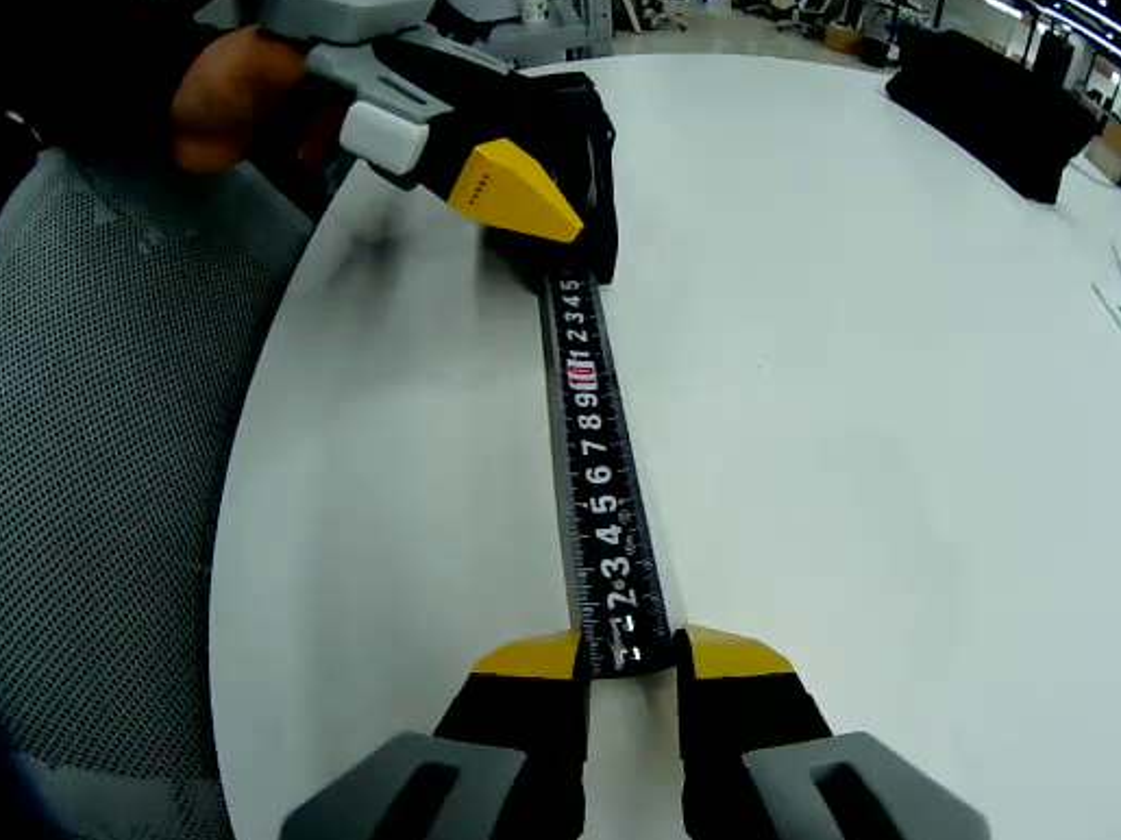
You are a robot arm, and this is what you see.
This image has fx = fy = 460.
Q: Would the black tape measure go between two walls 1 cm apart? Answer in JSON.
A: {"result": false}
